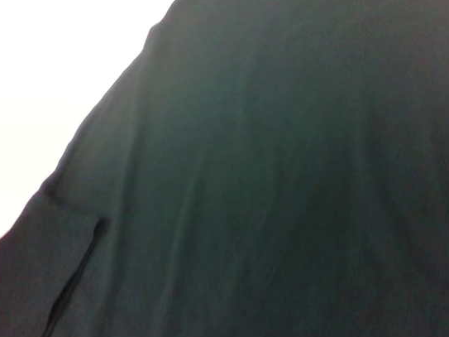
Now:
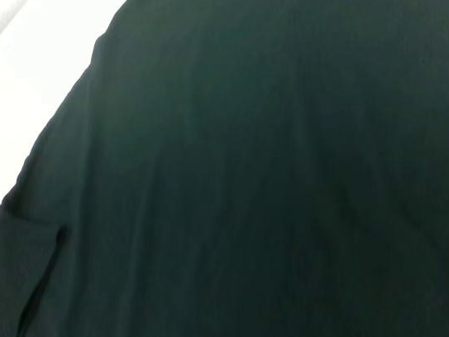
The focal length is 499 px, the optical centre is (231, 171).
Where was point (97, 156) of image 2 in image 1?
[142, 150]
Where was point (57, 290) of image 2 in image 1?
[91, 285]
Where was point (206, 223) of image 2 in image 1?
[253, 236]
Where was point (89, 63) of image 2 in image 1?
[141, 51]
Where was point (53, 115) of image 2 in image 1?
[99, 100]
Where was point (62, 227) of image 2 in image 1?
[101, 219]
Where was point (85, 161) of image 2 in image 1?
[129, 152]
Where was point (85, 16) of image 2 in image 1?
[139, 1]
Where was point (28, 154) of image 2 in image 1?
[71, 139]
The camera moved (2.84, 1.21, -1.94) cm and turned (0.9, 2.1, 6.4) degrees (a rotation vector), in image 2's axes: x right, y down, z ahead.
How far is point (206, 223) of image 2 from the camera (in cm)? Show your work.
Match in image 1: (253, 236)
Lens distortion: small
Corrected for the turn = (253, 236) rotated by (-0.9, -2.1, -6.4) degrees = (242, 242)
Parallax in x = 242 - 206 = 36 px
Pixels from centre = 242 - 231 = 11 px
Depth = (focal length × move right - pixels from centre × move ahead) / parallax = (499 × 2.84 - 11 × (-1.94)) / 36 = (1417.16 - (-21.34)) / 36 = 1438.5 / 36 = 40.0 cm
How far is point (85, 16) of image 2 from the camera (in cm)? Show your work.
Match in image 1: (139, 1)
Lens distortion: small
Corrected for the turn = (139, 1) rotated by (-0.9, -2.1, -6.4) degrees = (102, 21)
Parallax in x = 102 - 85 = 17 px
Pixels from centre = 102 - 231 = -129 px
Depth = (focal length × move right - pixels from centre × move ahead) / parallax = (499 × 2.84 - (-129) × (-1.94)) / 17 = (1417.16 - 250.26) / 17 = 1166.9 / 17 = 68.6 cm
